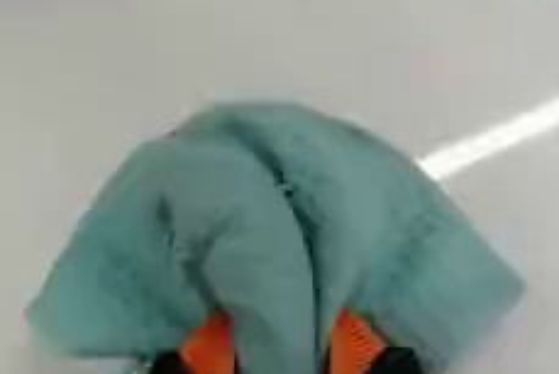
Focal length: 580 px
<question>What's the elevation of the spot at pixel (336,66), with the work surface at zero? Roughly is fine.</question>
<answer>about 0 millimeters</answer>
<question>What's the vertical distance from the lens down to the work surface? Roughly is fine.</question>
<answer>about 216 millimeters</answer>
